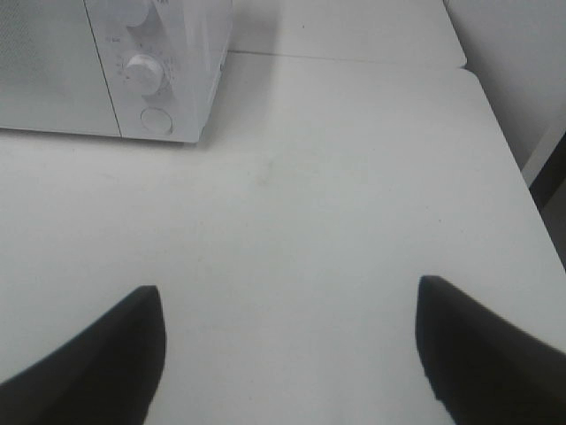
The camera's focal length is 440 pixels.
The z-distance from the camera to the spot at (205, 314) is 392 mm.
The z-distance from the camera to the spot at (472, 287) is 437 mm.
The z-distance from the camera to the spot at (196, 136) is 513 mm.
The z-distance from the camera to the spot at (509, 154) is 580 mm.
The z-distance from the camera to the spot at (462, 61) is 730 mm.
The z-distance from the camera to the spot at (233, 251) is 440 mm.
